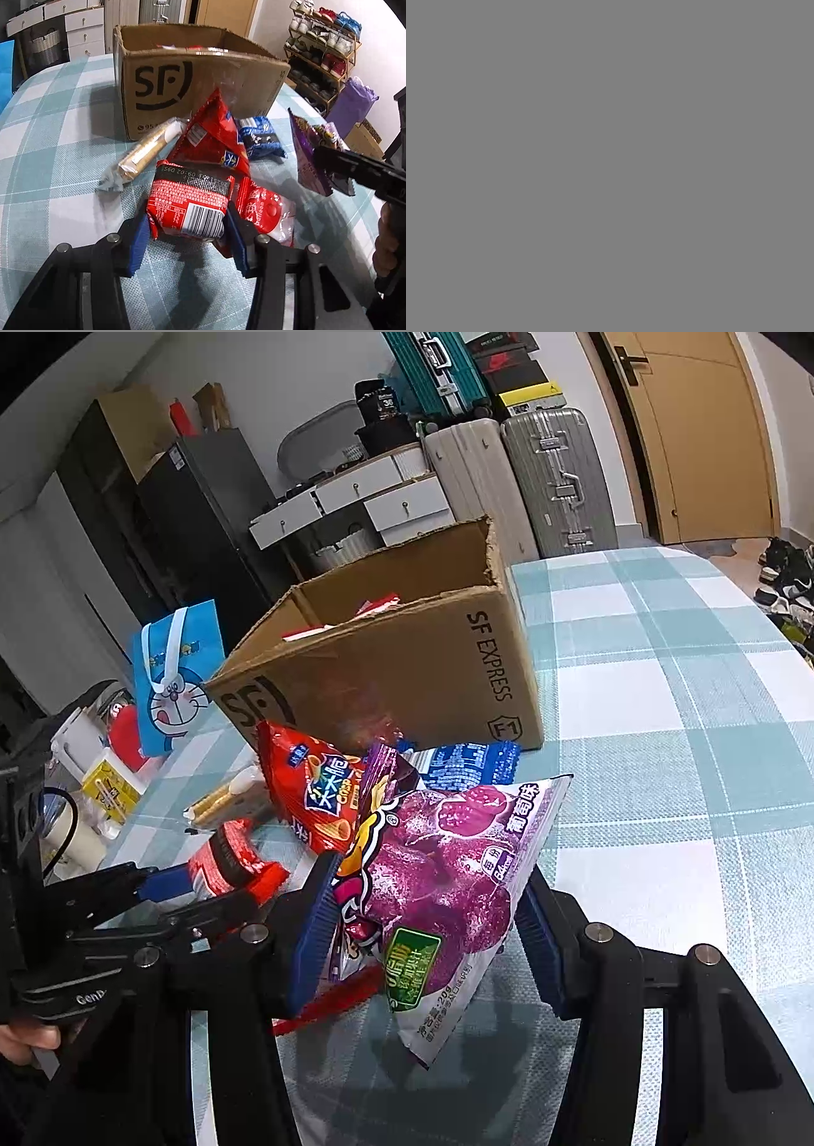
**Question:** The checked tabletop at 50,150 vs the red snack pack at 191,205, which is nearer the lens?
**Answer:** red snack pack

**Question:** What's the z-distance of the surface at 200,252 from the camera (inches)? Just the number.
**Answer:** 5.1

**Question:** Work out how far the cardboard box at 194,85 is from the camera's viewpoint. In inches, please. Just the number.
**Answer:** 6.1

**Question:** From where this photo was taken, how far away is the surface at 185,192 (inches)? Just the number.
**Answer:** 4.3

